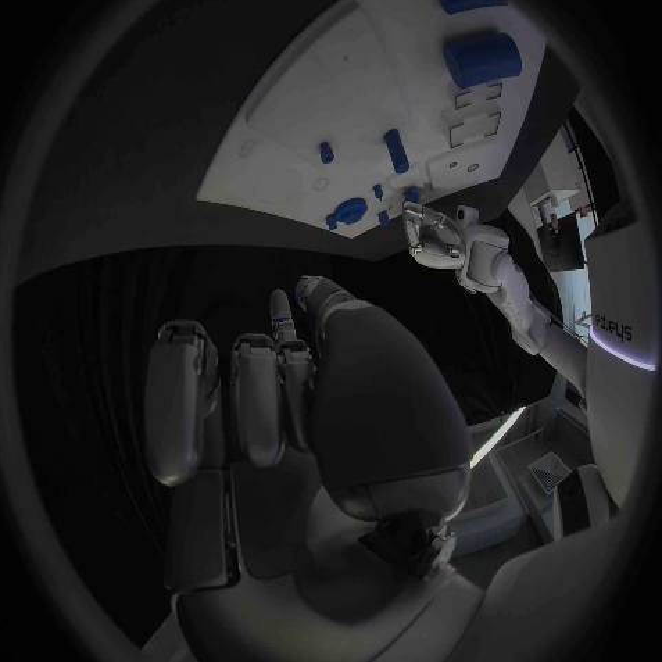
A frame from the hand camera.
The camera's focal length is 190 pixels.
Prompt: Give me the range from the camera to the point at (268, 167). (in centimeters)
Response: about 17.1 cm

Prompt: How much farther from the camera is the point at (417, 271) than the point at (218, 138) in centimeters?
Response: about 90.3 cm

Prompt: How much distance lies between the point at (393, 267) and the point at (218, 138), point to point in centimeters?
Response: about 104.9 cm

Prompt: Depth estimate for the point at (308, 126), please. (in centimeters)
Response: about 12.4 cm

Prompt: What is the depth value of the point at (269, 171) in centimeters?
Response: about 17.8 cm

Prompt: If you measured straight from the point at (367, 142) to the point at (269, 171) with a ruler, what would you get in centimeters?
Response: about 11.2 cm

